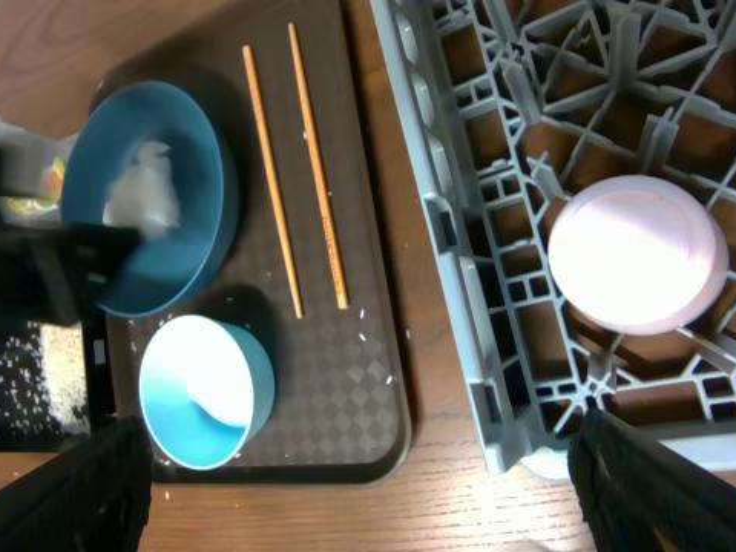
Query: How far does the spot at (301,422) lie from the point of view of this shot, in metres? Round it. Answer in JSON.
Result: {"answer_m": 0.40}
Query: How far does the spot at (296,347) lie from the point of view of this shot, in metres? Round it. Answer in JSON.
Result: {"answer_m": 0.40}
Query: How far does the spot at (716,126) lie from the point of view of this shot, in metres? Round it. Answer in JSON.
Result: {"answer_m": 0.28}
